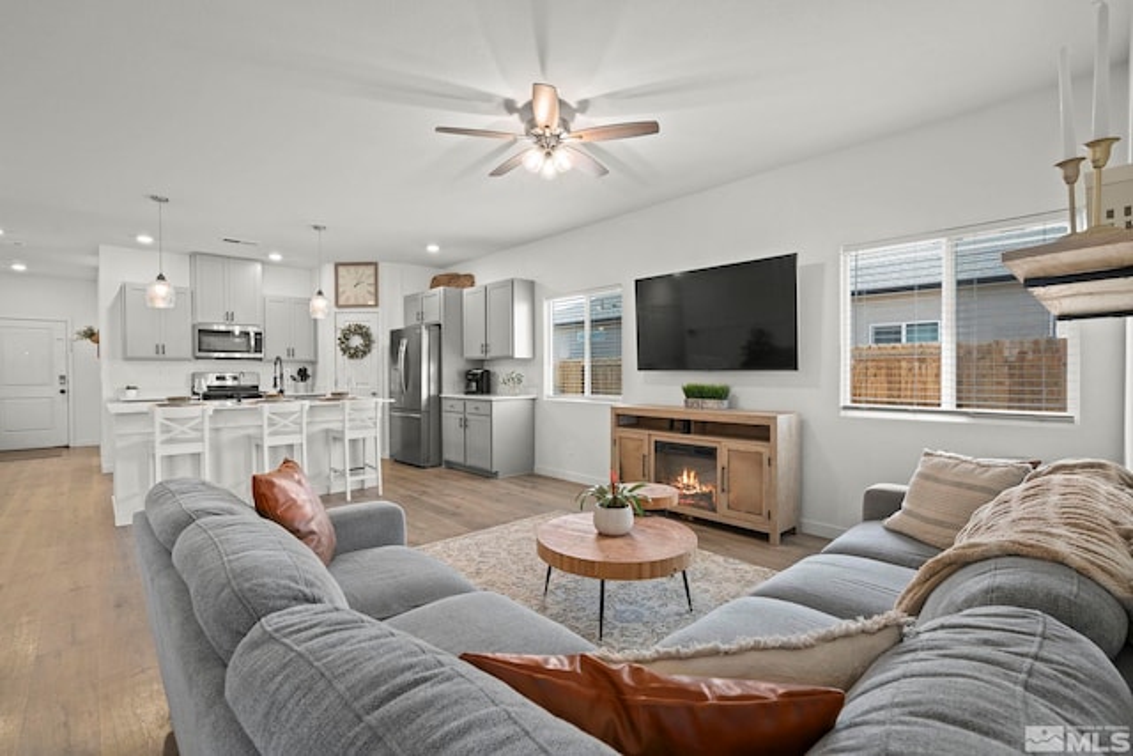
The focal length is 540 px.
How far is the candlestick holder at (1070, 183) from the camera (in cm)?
103.6
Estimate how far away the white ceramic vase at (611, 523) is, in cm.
260.0
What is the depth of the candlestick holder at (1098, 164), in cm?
100.6
